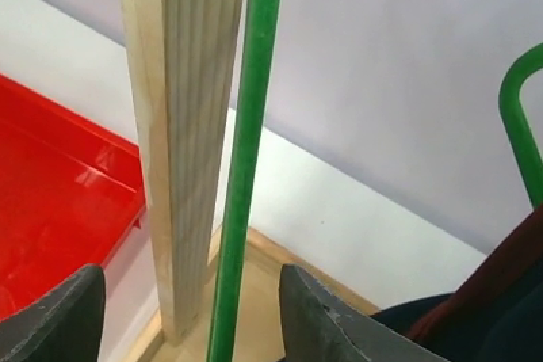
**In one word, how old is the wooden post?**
Unknown

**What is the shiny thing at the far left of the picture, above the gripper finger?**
A glossy red tray-like object

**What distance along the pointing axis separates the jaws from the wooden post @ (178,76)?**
Roughly 0.064 m

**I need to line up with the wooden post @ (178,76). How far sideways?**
Left: 0.005 m

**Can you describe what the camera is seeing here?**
A green bar runs down the middle of the view, between two dark gripper fingers at the bottom edge. Beside it stands a pale wooden post, with a glossy red surface on the left and a plain light wall behind. On the right there is another curved green bar and something dark at the lower corner.

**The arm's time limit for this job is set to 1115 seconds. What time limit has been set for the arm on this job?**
The time limit is set to 1115 seconds.

